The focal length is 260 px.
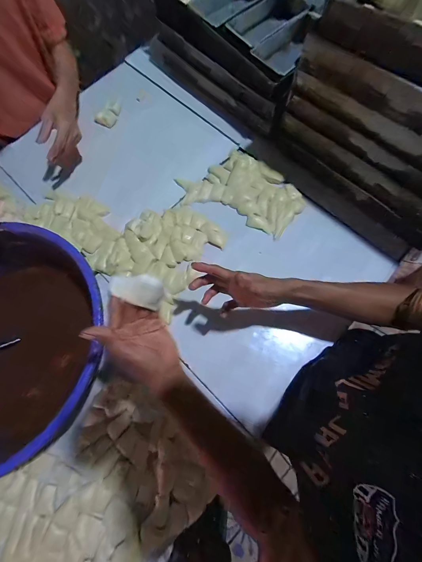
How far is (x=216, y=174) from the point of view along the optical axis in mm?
674

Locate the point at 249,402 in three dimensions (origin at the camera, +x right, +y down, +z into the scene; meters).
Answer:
(0.078, 0.246, 0.514)

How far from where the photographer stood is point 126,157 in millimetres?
744

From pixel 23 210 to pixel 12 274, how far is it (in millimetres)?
226

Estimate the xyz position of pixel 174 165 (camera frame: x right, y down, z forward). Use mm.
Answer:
(-108, -343, 757)

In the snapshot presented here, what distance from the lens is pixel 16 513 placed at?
0.445 meters

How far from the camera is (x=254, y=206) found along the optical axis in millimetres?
642

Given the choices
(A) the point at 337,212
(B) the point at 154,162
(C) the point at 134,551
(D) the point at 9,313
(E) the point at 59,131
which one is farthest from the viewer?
(B) the point at 154,162

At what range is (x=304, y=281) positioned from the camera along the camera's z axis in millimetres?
416

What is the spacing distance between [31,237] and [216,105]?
60.0 cm

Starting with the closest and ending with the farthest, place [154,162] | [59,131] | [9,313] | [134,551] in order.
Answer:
1. [134,551]
2. [9,313]
3. [59,131]
4. [154,162]

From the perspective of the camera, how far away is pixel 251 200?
64.5 cm

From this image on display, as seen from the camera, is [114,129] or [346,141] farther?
[114,129]

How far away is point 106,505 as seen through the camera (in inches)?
17.95

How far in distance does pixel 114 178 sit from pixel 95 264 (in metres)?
0.324

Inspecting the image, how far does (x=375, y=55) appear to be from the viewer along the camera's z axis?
0.384m

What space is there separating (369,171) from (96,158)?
27.94 inches

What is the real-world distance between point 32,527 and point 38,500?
0.037m

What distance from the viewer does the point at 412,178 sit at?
1.642 feet

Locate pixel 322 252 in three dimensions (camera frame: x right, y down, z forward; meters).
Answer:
(0.263, -0.067, 0.604)

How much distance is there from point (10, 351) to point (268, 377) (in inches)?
20.77

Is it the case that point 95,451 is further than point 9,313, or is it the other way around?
point 9,313

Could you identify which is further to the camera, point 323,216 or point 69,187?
point 69,187
